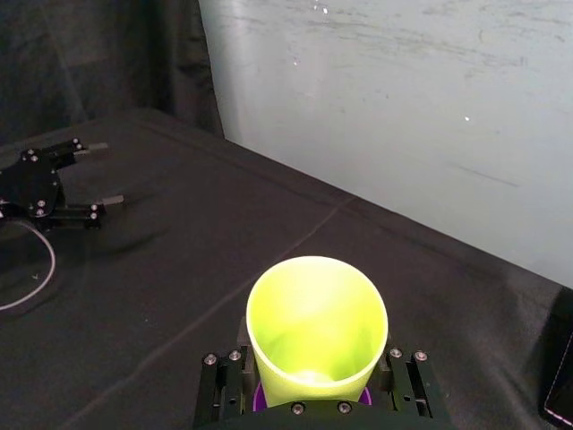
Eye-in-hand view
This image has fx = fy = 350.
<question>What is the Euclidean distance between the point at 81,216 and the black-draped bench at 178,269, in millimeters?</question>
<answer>111mm</answer>
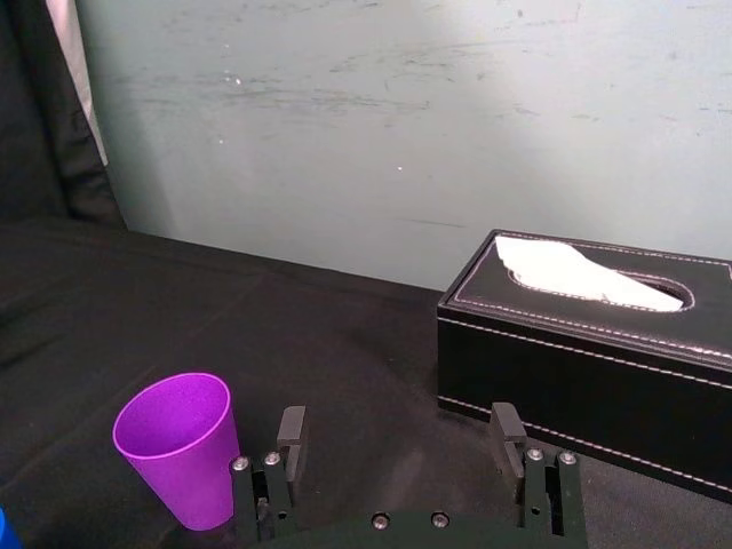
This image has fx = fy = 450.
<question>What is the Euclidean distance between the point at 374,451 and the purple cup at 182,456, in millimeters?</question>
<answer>134mm</answer>
